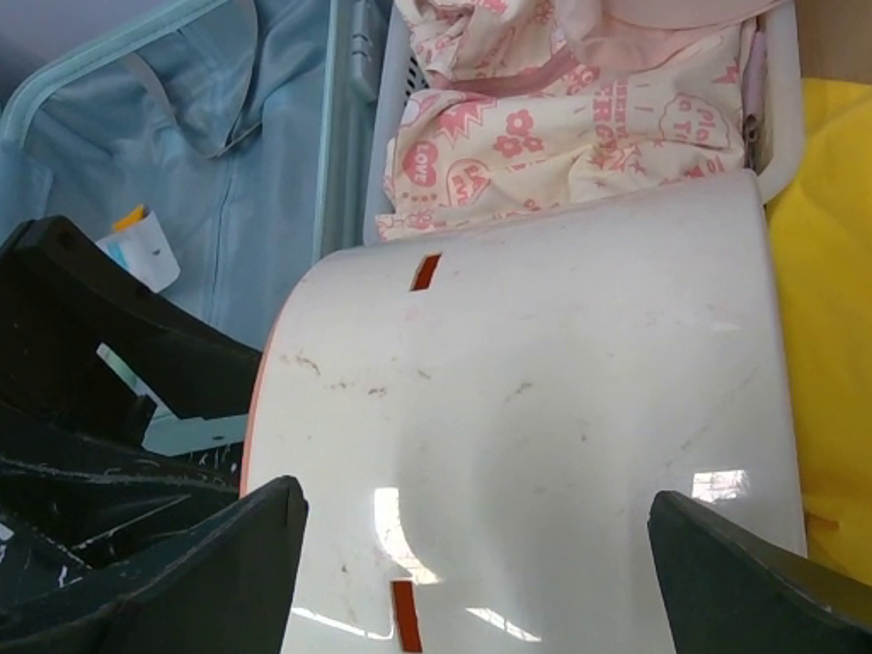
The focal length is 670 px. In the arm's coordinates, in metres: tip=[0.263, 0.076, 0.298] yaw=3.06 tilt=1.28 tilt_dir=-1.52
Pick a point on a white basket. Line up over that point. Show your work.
White basket: pixel (782, 137)
Spot straight below the gripper: (525, 532)
Gap right in the image: about 0.096 m
Gap up in the image: about 0.219 m
Image right, in the arm's axes = (cos(yaw), sin(yaw)) = (cos(3.06), sin(3.06)) = (-0.997, 0.082)
Image up, in the arm's axes = (-sin(yaw), cos(yaw)) = (-0.082, -0.997)
Move = gap right * image right + gap up * image up = 0.096 * (-0.997, 0.082) + 0.219 * (-0.082, -0.997) = (-0.114, -0.210) m
New position = tip + move = (0.263, 0.076) + (-0.114, -0.210) = (0.149, -0.134) m
Distance to move = sqrt((-0.114)^2 + (-0.210)^2) = 0.239 m
Lined up before the move (within 0.02 m)? 0.239 >= 0.02, so no
